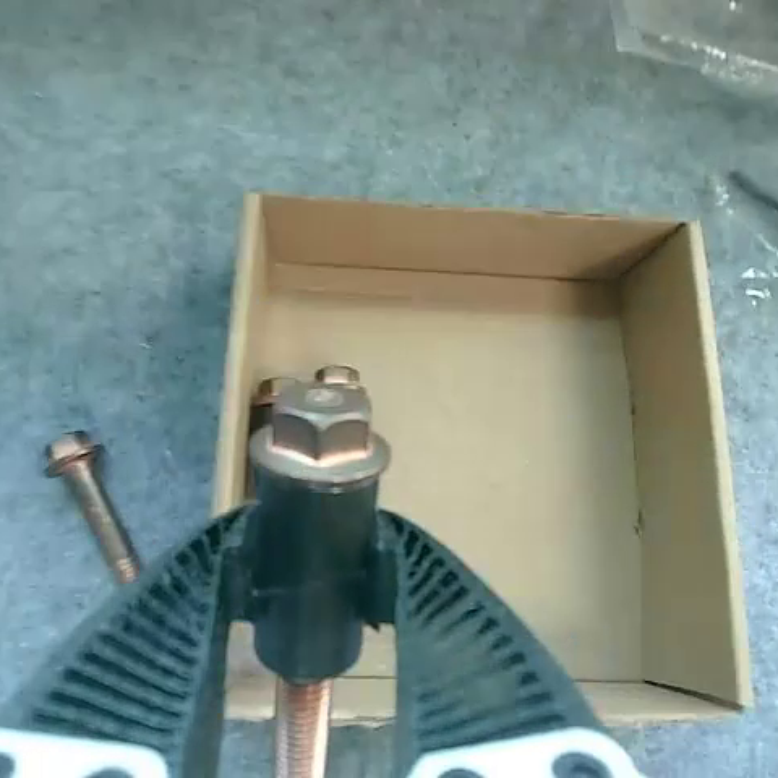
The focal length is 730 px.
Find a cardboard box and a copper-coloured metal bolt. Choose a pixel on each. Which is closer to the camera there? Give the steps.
Cardboard box: pixel (534, 349), depth ≈ 28.0 cm
Copper-coloured metal bolt: pixel (72, 453), depth ≈ 23.9 cm
Comparison: 23.9 < 28.0
Closer: copper-coloured metal bolt
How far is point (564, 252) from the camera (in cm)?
26.7
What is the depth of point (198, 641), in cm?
9.3
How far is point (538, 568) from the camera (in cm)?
25.8
